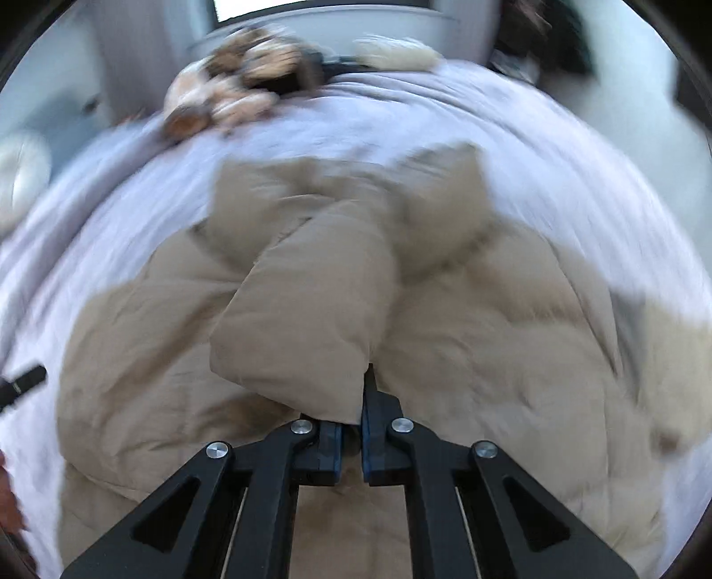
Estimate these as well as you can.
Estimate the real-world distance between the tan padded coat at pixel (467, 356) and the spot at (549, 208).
About 250 mm.
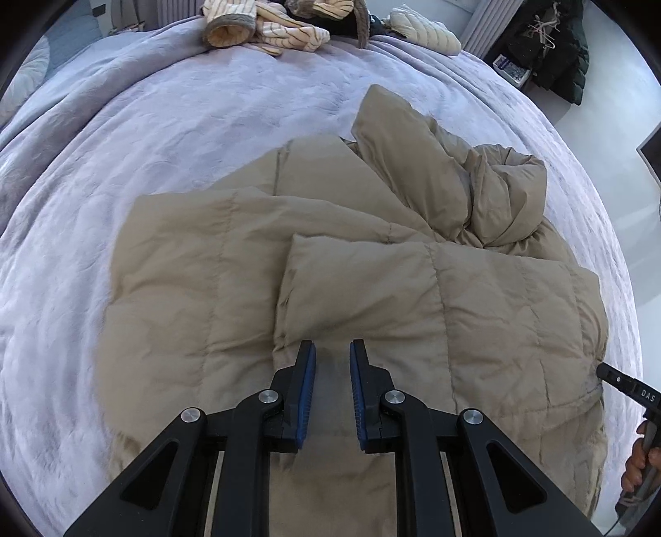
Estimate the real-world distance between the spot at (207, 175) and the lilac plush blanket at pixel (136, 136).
About 161 mm.
